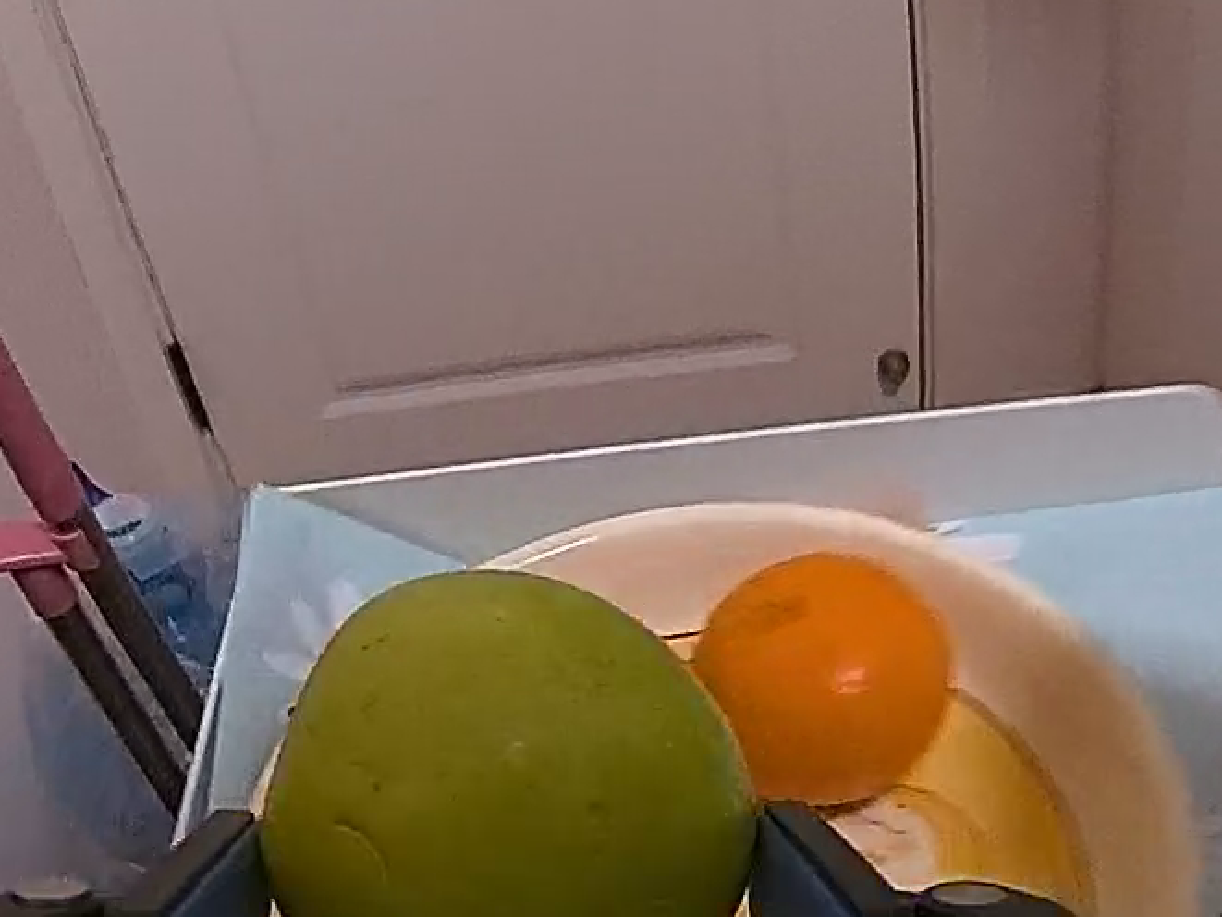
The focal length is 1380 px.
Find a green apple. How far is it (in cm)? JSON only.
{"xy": [509, 801], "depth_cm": 13.2}
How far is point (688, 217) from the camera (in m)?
1.303
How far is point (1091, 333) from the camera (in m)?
1.379
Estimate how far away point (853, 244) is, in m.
1.316
